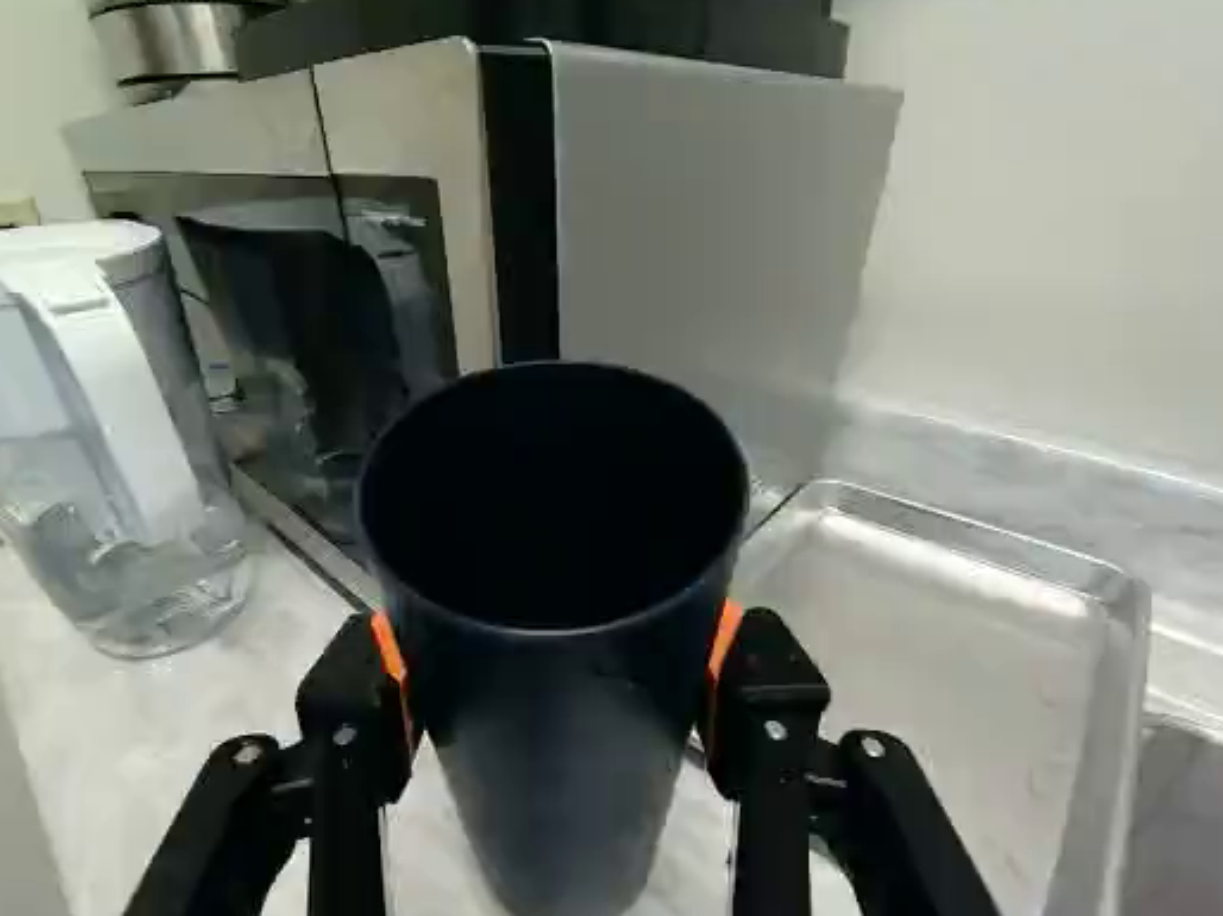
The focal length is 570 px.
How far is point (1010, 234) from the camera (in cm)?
41.1
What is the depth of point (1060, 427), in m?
0.435
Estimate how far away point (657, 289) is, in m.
0.238
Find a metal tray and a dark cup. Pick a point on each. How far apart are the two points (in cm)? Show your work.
Metal tray: at (938, 705), depth ≈ 33.4 cm
Dark cup: at (569, 776), depth ≈ 11.1 cm
Difference across the image ≈ 23.6 cm
Depth difference = 33.4 − 11.1 = 22.3 cm
Distance = √(difference across the image² + depth difference²) = √(23.6² + 22.3²) = 32.5 cm
